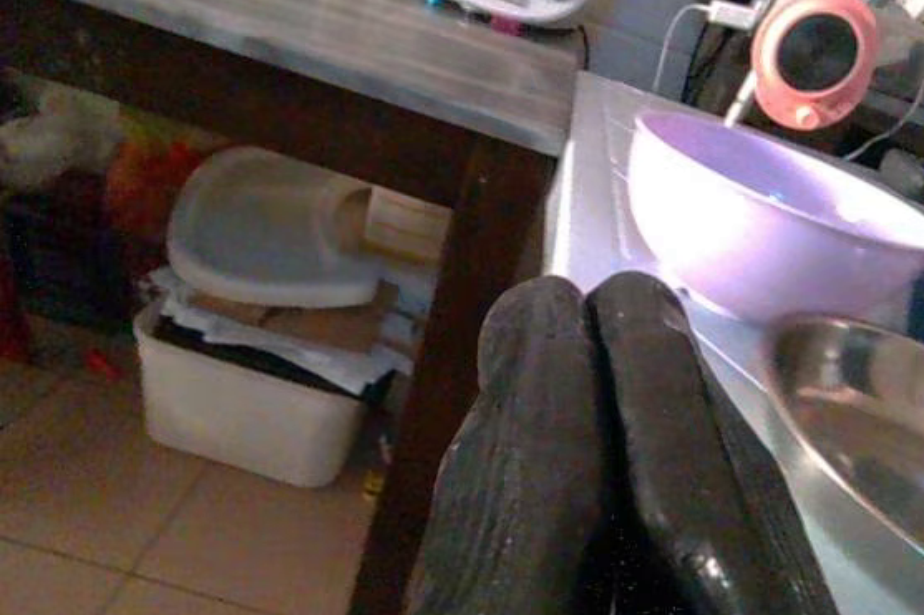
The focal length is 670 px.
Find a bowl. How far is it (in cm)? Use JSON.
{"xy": [765, 217], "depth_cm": 24.8}
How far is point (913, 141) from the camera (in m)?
0.812
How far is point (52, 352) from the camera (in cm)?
103.2
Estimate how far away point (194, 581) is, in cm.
82.5
